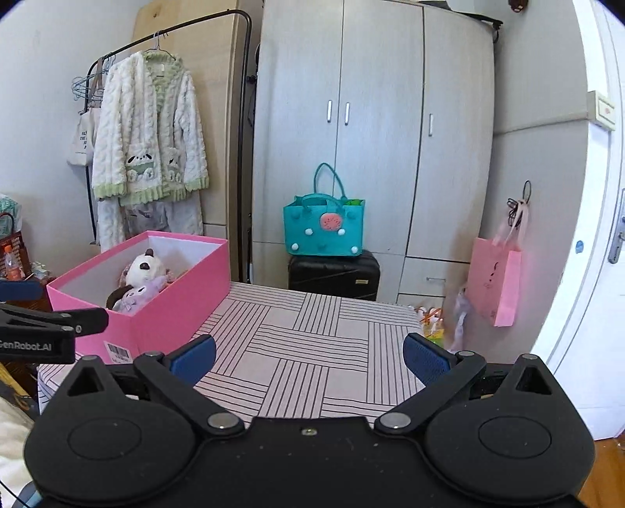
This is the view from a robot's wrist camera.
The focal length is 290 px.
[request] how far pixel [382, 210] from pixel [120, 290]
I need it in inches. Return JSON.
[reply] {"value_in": 41.4}
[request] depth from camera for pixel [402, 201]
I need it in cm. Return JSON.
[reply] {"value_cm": 117.6}
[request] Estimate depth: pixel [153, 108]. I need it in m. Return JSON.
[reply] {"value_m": 0.897}
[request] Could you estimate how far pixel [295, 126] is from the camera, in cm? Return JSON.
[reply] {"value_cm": 110.4}
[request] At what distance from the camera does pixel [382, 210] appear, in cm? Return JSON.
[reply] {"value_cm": 120.1}
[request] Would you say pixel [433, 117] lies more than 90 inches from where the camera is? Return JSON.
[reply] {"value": false}
